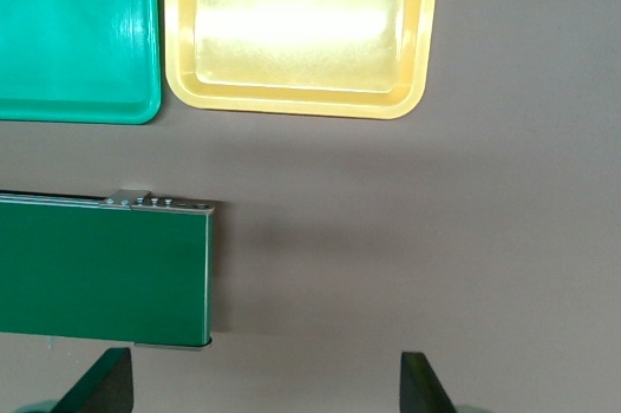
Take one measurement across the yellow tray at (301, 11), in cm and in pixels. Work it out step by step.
Real size ≈ 26.5 cm
Opposite edges: (165, 14), (432, 14)
Size in pixels = 432 - 165 = 267 px
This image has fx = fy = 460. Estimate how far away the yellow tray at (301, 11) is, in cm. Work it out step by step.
Distance = focal length * real size / size in pixels = 460 * 26.5 / 267 = 45.7 cm
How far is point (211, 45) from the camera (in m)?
0.485
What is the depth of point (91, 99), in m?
0.497
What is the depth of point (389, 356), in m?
0.574
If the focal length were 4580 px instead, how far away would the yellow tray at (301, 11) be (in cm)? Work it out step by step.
Distance = focal length * real size / size in pixels = 4580 * 26.5 / 267 = 454.6 cm
